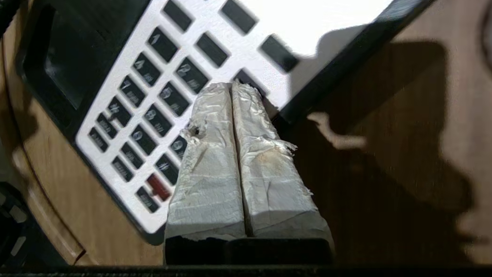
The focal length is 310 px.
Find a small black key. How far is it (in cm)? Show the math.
Pixel: (272, 47)
Edge pixels: (265, 40), (293, 68)
Size in pixels = √((293 − 265)² + (68 − 40)²) = 40 px
True size ≈ 1.6 cm
Distance = focal length × true size / size in pixels = 310 × 1.6 / 40 = 12.4 cm
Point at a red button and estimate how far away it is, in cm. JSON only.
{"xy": [158, 189], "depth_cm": 17.4}
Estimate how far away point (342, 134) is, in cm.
15.6
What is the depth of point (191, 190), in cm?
7.5
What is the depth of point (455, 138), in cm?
13.5
